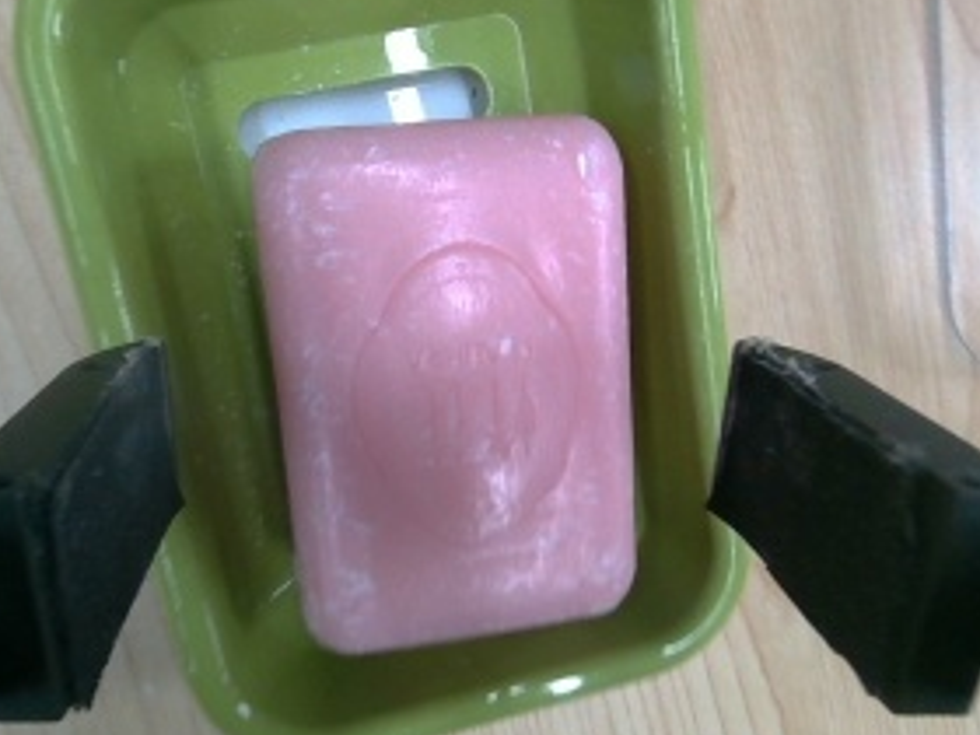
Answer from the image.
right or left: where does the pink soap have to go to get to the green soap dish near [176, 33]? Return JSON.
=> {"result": "left"}
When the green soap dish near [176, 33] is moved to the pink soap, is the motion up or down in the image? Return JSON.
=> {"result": "down"}
